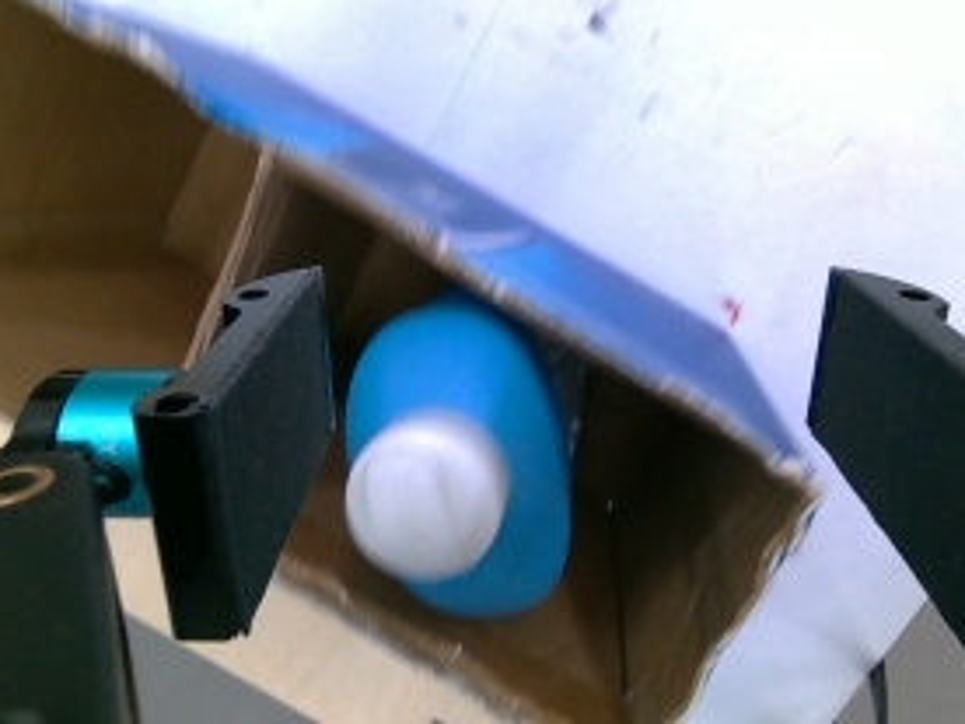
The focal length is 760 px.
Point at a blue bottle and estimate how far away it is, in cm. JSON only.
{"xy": [459, 452], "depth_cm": 15.0}
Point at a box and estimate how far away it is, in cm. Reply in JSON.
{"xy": [82, 260], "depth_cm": 29.5}
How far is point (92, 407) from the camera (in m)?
0.08
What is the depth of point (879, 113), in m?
0.31
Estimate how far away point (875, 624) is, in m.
0.35
